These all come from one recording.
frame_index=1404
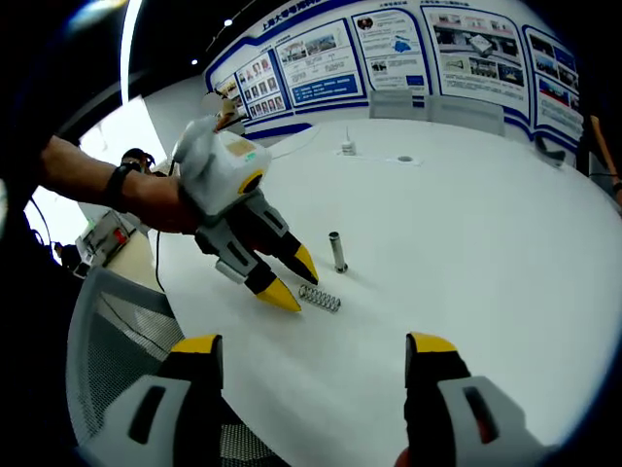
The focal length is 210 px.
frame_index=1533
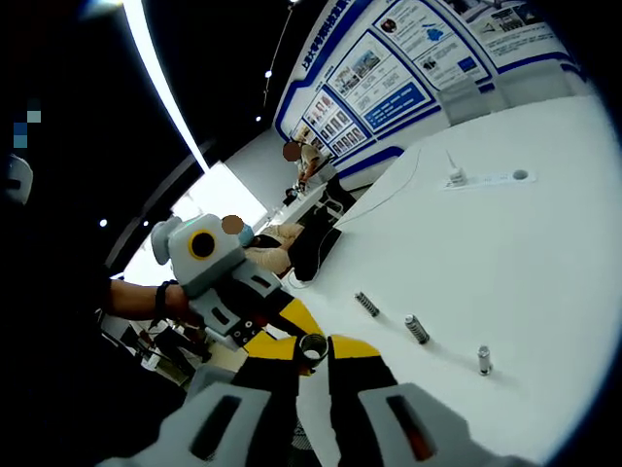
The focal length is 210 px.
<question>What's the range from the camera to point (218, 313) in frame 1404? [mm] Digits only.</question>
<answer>254</answer>
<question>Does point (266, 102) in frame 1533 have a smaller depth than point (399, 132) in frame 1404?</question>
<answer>No</answer>
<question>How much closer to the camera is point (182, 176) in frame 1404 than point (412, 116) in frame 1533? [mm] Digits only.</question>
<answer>1731</answer>
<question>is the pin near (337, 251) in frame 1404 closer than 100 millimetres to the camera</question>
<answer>No</answer>
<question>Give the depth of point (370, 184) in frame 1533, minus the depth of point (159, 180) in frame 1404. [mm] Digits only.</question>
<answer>3429</answer>
